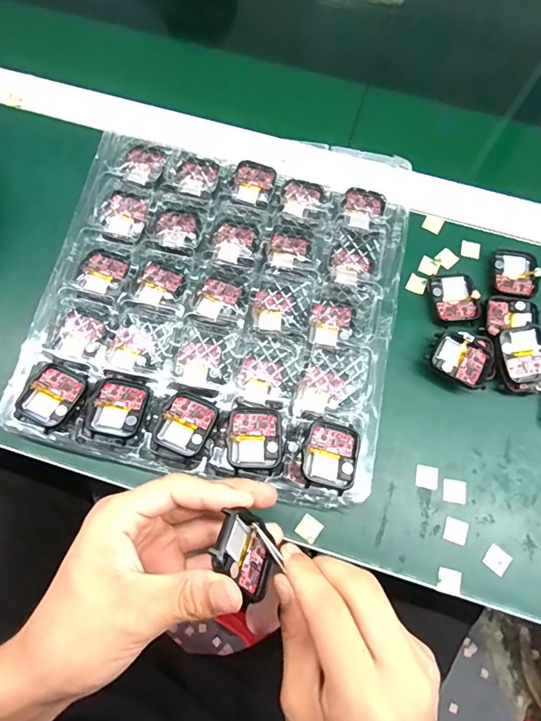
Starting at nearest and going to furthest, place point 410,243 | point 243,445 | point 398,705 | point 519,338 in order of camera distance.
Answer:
point 398,705 < point 243,445 < point 519,338 < point 410,243

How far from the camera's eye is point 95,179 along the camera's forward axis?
0.373 m

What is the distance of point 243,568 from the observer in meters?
0.234

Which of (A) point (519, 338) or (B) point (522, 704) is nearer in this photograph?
(A) point (519, 338)

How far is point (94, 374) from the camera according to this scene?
0.327 metres

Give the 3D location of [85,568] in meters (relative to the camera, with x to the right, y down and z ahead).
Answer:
(-0.096, 0.107, 0.224)

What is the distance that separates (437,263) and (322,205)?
0.366 feet

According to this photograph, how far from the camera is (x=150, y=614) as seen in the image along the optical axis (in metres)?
0.210

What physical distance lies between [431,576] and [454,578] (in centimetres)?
1.6

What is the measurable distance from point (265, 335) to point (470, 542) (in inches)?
8.27

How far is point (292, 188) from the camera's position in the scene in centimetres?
38.6

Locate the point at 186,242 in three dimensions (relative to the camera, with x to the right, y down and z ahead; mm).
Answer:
(-71, -99, 369)

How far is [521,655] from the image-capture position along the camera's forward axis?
0.963 m

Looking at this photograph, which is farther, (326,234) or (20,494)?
(20,494)

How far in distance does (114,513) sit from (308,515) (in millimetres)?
145

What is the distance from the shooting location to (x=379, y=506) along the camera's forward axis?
1.068ft

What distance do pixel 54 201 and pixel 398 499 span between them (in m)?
0.392

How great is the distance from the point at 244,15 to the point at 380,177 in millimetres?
951

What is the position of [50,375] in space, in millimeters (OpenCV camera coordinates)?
(-160, 11, 317)

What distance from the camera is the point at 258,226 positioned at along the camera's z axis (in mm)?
374

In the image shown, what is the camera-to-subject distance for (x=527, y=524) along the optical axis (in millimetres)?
325

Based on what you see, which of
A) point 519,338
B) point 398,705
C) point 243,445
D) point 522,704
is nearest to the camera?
point 398,705

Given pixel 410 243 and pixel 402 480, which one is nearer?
pixel 402 480
